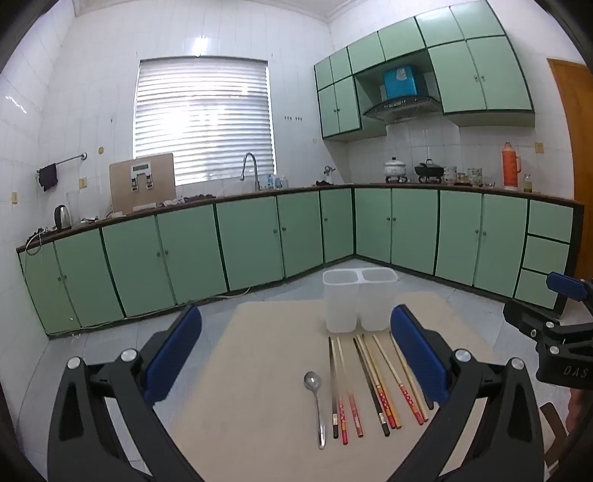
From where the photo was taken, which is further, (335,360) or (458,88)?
(458,88)

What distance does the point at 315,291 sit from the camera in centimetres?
175.2

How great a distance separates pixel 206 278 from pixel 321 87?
2.491 metres

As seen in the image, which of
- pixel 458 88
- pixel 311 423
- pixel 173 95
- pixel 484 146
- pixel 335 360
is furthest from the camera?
pixel 173 95

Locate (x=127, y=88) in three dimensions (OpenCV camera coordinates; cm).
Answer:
(-157.5, -143.1, 134.7)

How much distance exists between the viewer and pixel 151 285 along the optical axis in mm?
1379

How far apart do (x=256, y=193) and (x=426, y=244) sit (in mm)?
1412

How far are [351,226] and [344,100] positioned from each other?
1395mm

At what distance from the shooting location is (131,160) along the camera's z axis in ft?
4.369

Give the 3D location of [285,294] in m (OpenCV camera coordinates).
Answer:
(-0.082, 0.410, 1.748)

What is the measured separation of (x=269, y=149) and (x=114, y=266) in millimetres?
1836

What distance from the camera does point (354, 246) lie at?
238.9cm

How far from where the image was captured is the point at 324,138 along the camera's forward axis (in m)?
2.597

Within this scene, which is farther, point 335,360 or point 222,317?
point 222,317

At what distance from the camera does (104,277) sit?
117.2 cm

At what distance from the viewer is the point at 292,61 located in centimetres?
220.6

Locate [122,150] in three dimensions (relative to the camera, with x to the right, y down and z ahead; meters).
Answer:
(-1.529, -0.801, 1.487)

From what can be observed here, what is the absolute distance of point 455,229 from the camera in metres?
1.404

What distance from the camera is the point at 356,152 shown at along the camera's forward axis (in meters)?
2.766

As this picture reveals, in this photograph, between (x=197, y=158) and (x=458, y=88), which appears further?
(x=197, y=158)

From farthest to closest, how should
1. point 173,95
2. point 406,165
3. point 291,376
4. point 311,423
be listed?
point 406,165
point 173,95
point 291,376
point 311,423

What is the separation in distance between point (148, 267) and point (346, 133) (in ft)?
7.497

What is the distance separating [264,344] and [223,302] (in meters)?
1.338
